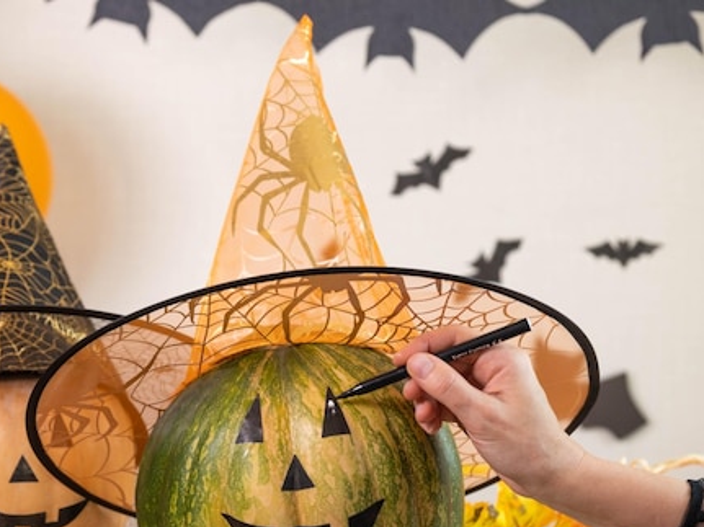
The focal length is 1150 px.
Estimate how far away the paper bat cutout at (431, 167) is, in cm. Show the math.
Opposite edges: (392, 194), (471, 148)
Physical size ≈ 24.4 cm
Apparent size = √((471 − 392)² + (194 − 148)²) = 91 px
Distance = focal length × physical size / apparent size = 1150 × 24.4 / 91 = 308.4 cm
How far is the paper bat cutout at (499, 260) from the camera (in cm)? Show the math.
Opposite edges: (509, 238), (485, 281)
Physical size ≈ 13.0 cm
Apparent size = √((509 − 485)² + (281 − 238)²) = 49 px
Distance = focal length × physical size / apparent size = 1150 × 13.0 / 49 = 305.1 cm
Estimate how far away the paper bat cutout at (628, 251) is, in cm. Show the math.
Opposite edges: (586, 248), (660, 248)
Physical size ≈ 19.6 cm
Apparent size = 660 − 586 = 74 px
Distance = focal length × physical size / apparent size = 1150 × 19.6 / 74 = 304.6 cm
